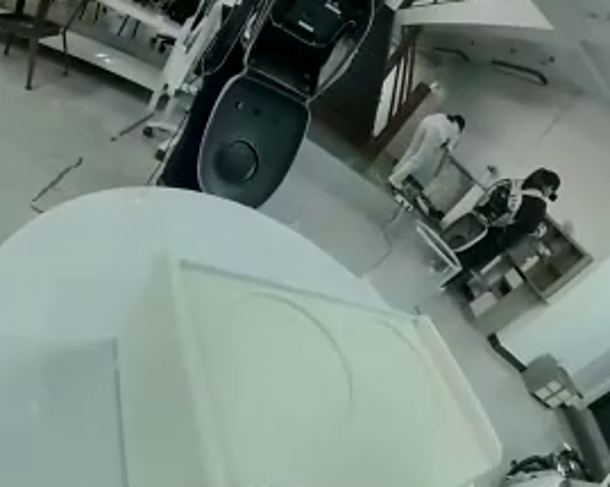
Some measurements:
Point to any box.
(327, 388)
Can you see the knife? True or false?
false
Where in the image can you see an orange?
not in view
